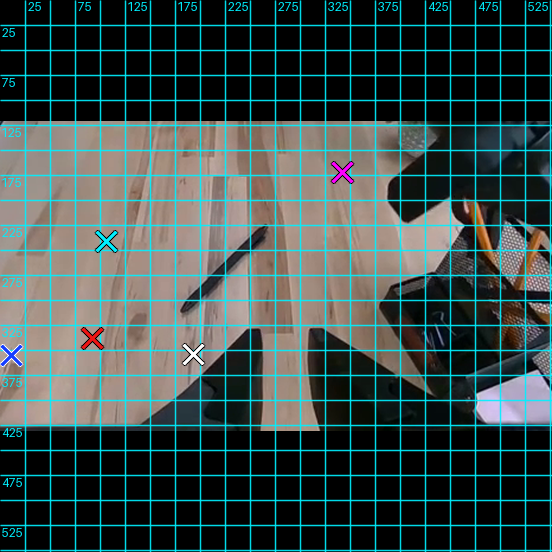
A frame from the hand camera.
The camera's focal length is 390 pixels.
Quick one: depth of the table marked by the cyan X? Around 0.422m.
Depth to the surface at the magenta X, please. Around 0.517m.
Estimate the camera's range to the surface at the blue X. Around 0.337m.
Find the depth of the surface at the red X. Around 0.354m.
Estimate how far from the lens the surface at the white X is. Around 0.354m.
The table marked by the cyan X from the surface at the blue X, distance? Around 0.150m.
